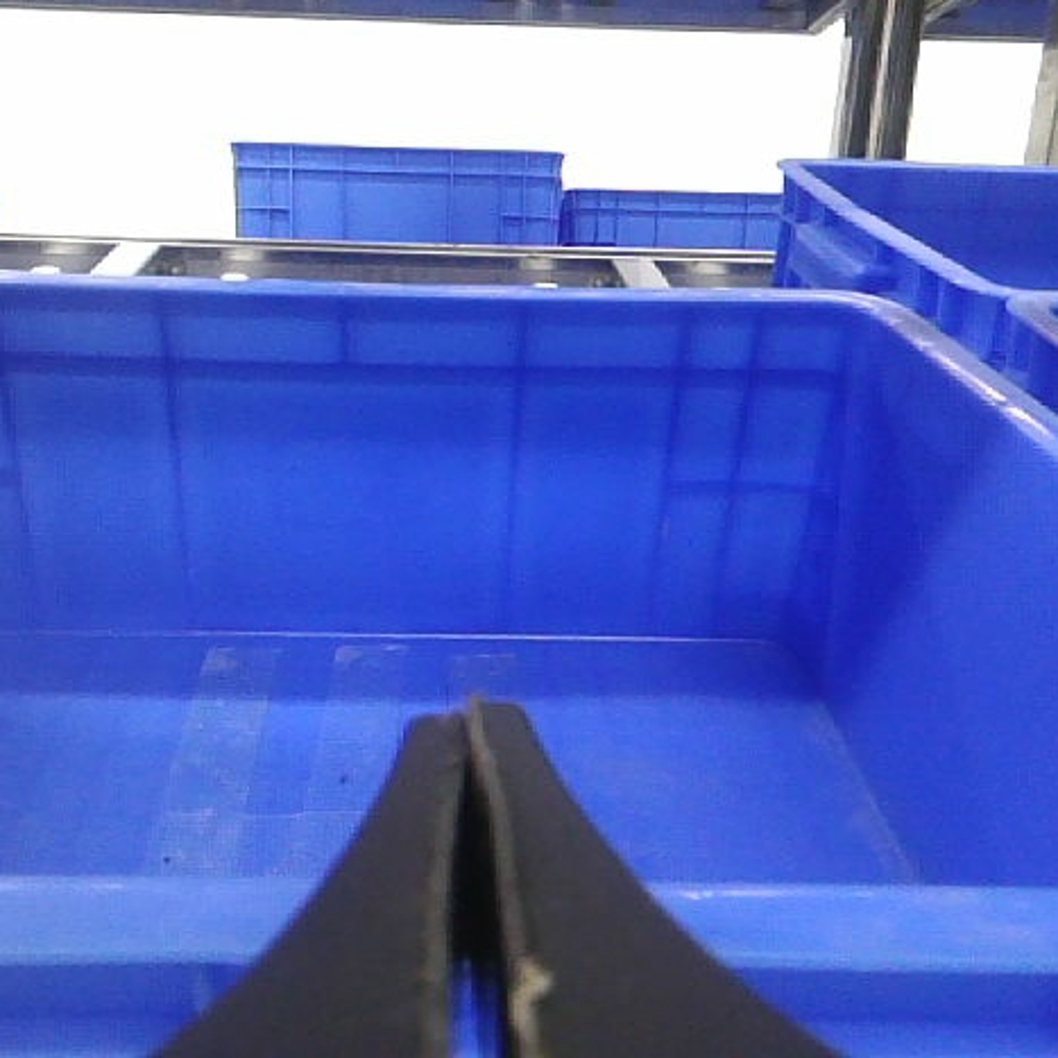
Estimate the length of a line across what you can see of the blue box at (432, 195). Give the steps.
Physical size ≈ 32.8 cm
Endpoints: (237, 189), (559, 199)
Apparent size = √((559 - 237)² + (199 - 189)²) = 322 px
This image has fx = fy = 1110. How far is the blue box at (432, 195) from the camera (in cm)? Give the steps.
Distance = focal length · physical size / apparent size = 1110 · 32.8 / 322 = 113.1 cm
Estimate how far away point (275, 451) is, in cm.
43.0
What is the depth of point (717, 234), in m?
1.292
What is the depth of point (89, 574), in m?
0.454
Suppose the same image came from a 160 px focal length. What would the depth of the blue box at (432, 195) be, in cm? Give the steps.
Distance = focal length · physical size / apparent size = 160 · 32.8 / 322 = 16.3 cm
